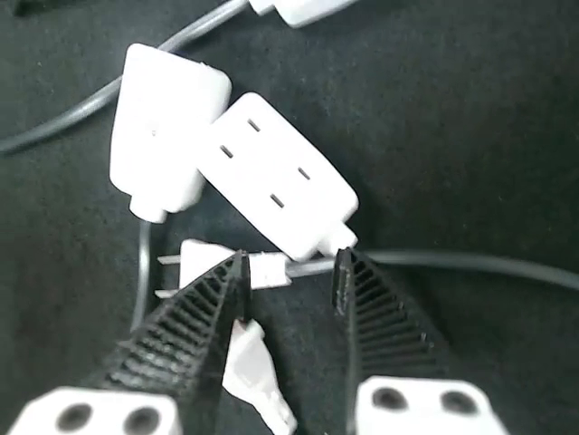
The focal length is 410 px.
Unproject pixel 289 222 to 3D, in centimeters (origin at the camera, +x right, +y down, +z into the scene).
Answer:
(0.2, 0.3, 12.9)

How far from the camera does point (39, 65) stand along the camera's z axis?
0.173 meters

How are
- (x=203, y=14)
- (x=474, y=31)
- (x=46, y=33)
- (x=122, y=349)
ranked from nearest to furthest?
1. (x=122, y=349)
2. (x=474, y=31)
3. (x=203, y=14)
4. (x=46, y=33)

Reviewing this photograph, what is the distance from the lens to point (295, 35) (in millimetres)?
141

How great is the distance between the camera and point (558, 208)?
4.83 inches

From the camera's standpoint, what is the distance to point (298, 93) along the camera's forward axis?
14.3 cm

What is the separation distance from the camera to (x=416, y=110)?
0.132 meters

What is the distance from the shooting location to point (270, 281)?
0.450 feet

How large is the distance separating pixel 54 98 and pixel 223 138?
90 mm

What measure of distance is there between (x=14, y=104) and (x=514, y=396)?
0.223 metres

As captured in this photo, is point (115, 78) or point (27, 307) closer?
point (115, 78)

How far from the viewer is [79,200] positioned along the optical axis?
17.3 cm

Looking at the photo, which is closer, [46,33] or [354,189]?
[354,189]

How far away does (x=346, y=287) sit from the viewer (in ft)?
0.374

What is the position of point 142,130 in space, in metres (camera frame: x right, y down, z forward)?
(-0.048, -0.027, 0.139)

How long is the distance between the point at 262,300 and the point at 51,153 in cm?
11.0

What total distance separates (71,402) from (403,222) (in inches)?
4.09

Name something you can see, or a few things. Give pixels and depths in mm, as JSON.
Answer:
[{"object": "loose two-prong plug", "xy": [199, 258], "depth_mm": 146}, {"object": "four-slot socket block", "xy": [277, 176], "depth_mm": 128}]
